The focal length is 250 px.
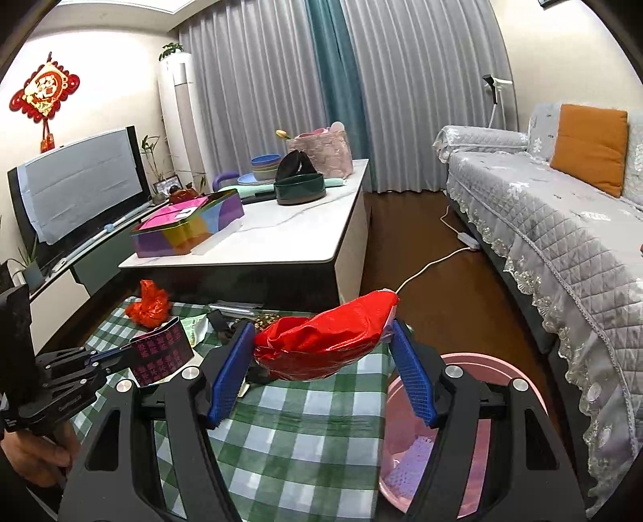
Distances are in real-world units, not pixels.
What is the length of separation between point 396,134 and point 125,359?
2.167 m

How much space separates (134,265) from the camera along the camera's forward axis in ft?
1.582

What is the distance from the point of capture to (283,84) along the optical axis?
1721mm

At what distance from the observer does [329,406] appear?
0.248 metres

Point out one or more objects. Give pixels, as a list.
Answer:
- pink round bin [463,478]

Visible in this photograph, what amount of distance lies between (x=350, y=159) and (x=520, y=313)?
83.8cm

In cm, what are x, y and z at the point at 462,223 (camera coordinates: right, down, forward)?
(84.9, -24.1, 130.1)

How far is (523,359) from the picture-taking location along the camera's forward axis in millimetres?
489

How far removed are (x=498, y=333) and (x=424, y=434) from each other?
0.419 metres

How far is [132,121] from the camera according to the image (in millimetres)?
1281

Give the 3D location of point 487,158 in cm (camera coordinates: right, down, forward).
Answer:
(87.5, -55.4, 100.0)

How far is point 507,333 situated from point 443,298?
0.277 meters

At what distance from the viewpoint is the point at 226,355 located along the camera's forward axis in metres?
0.084

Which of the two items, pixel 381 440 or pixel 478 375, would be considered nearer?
pixel 381 440

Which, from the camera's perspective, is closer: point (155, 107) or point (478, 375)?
point (478, 375)

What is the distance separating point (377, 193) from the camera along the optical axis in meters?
2.116

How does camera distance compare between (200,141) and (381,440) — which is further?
(200,141)

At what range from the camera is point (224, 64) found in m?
1.649
